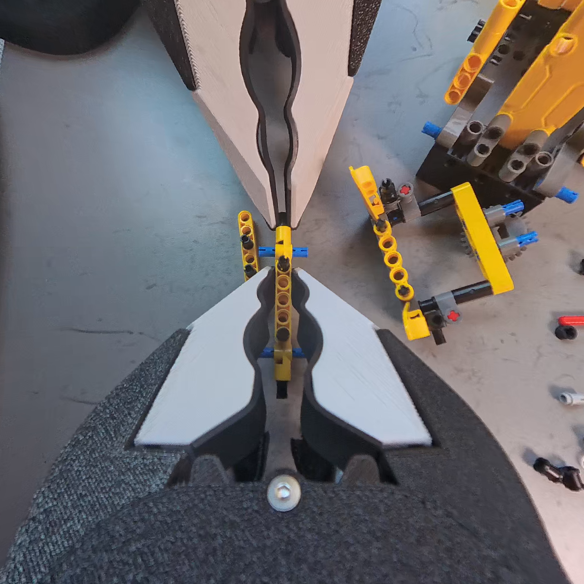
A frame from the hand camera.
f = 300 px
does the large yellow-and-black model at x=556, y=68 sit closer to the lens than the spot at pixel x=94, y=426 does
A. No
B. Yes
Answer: A. No
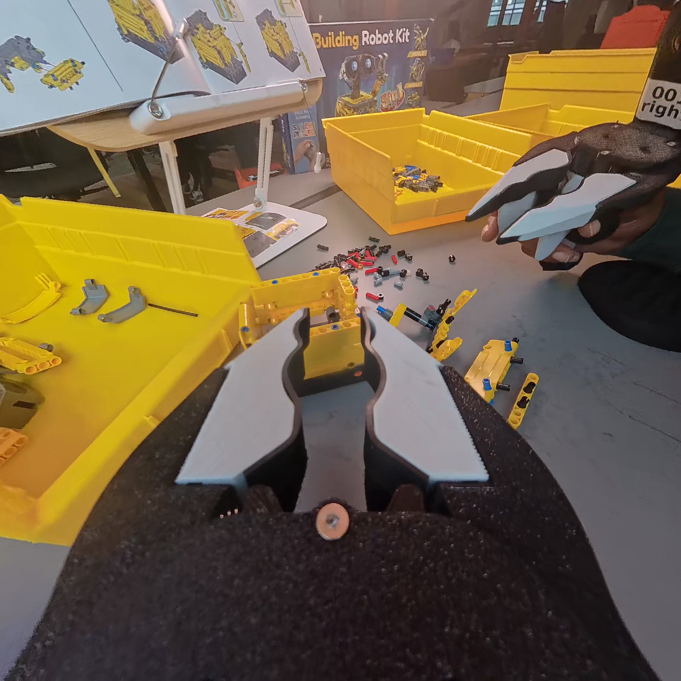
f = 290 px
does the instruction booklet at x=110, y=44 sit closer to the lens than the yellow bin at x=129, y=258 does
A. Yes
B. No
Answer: A. Yes
